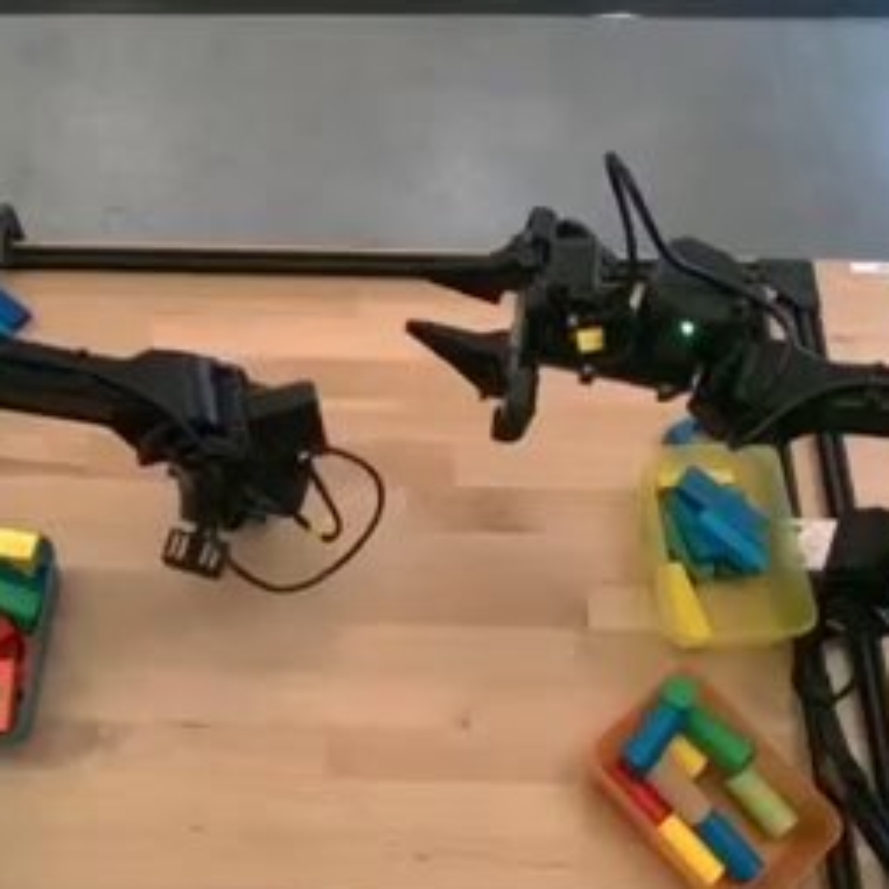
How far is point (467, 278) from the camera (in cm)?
83.9
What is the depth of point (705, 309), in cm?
72.1
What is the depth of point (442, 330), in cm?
80.2
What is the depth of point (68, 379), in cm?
76.8
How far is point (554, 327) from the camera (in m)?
0.786
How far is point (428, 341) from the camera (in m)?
0.813
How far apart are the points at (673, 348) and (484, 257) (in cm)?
15.5
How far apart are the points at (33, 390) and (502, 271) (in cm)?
35.0
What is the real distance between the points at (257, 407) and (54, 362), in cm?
17.4
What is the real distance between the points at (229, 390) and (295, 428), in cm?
6.0
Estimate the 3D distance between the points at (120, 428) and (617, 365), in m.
0.363
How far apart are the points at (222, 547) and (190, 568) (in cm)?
3.3
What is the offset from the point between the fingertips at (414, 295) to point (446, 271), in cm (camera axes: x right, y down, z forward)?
2.4, -1.9, 0.8
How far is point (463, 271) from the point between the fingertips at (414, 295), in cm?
4.2
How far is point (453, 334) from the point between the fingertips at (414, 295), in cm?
4.7
